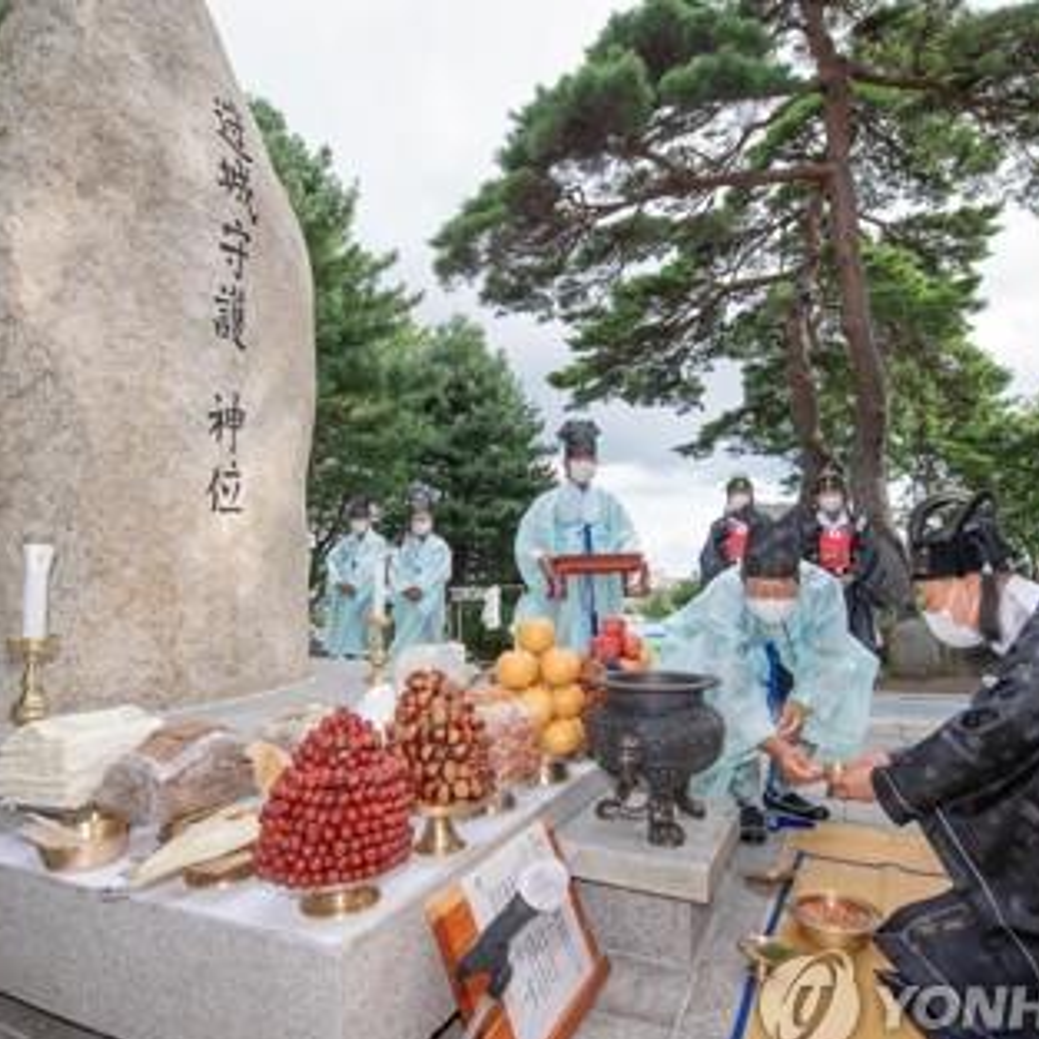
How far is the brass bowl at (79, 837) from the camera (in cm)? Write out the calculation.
Edges: (31, 840), (129, 831)
True size ≈ 35.1 cm
Size in pixels = √((129 - 31)² + (840 - 831)²) = 98 px
Focal length ≈ 720 px
Distance from the camera = focal length × true size / size in pixels = 720 × 35.1 / 98 = 257.9 cm
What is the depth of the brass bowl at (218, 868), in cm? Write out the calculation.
Edges: (184, 882), (254, 860)
True size ≈ 24.1 cm
Size in pixels = √((254 - 184)² + (882 - 860)²) = 73 px
Distance from the camera = focal length × true size / size in pixels = 720 × 24.1 / 73 = 237.7 cm
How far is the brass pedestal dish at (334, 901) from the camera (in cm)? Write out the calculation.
Edges: (299, 906), (380, 894)
True size ≈ 24.9 cm
Size in pixels = √((380 - 299)² + (906 - 894)²) = 82 px
Distance from the camera = focal length × true size / size in pixels = 720 × 24.9 / 82 = 218.6 cm
